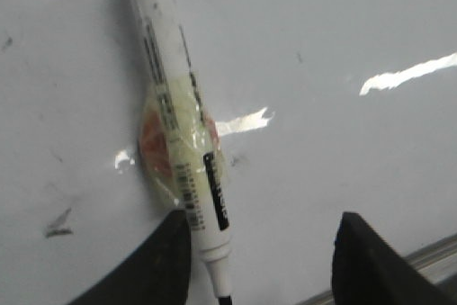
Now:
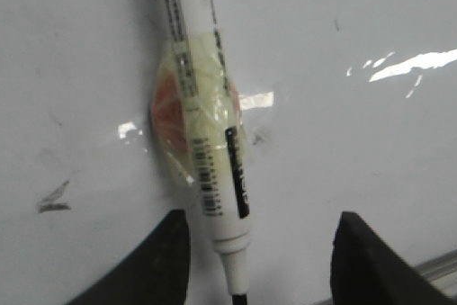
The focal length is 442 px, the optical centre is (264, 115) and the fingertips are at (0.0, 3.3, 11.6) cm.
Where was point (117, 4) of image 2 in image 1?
[106, 55]
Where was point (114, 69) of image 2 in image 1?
[106, 110]
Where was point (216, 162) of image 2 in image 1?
[196, 183]
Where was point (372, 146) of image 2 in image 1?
[342, 158]
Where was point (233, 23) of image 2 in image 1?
[207, 63]
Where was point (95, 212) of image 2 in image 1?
[95, 234]
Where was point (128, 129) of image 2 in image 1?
[120, 160]
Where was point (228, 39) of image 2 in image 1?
[204, 76]
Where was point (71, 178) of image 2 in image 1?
[72, 206]
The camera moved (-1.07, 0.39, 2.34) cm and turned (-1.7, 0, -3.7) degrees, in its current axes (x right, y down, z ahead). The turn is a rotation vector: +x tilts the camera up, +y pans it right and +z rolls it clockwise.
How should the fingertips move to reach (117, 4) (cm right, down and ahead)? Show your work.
In image 1: (106, 55)
Lens distortion: small
With the camera's turn undone = (106, 55) rotated by (1.7, 0, 3.7) degrees = (110, 31)
Disparity in y = 31 - 4 = 27 px
Pixels from centre = 31 - 115 = -84 px
Depth = (focal length * move down - pixels from centre * move ahead) / disparity = (442 * 0.39 - (-84) * 2.34) / 27 = (172.38 - (-196.56)) / 27 = 368.94 / 27 = 13.7 cm
Right of the camera = (x - centre x) * depth / focal length = (117 - 264) * 13.7 / 442 = -4.6 cm
Down from the camera = (y - centre y) * depth / focal length = (4 - 115) * 13.7 / 442 = -3.4 cm
From the fingertips = (right, down, depth) - fingertips = (-4.6, -3.4, 13.7) - (0.0, 3.3, 11.6) = (-4.6, -6.7, 2.1) cm
Between the fingers? no
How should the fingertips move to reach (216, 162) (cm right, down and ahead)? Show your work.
In image 1: (196, 183)
Lens distortion: small
With the camera's turn undone = (196, 183) rotated by (1.7, 0, 3.7) degrees = (192, 165)
Disparity in x = 192 - 216 = -24 px
Pixels from centre = 192 - 264 = -72 px
Depth = (focal length * move right - pixels from centre * move ahead) / disparity = (442 * (-1.07) - (-72) * 2.34) / (-24) = (-472.94 - (-168.48)) / (-24) = -304.46 / (-24) = 12.7 cm
Right of the camera = (x - centre x) * depth / focal length = (216 - 264) * 12.7 / 442 = -1.4 cm
Down from the camera = (y - centre y) * depth / focal length = (162 - 115) * 12.7 / 442 = 1.4 cm
From the fingertips = (right, down, depth) - fingertips = (-1.4, 1.4, 12.7) - (0.0, 3.3, 11.6) = (-1.4, -1.9, 1.1) cm
Between the fingers? no
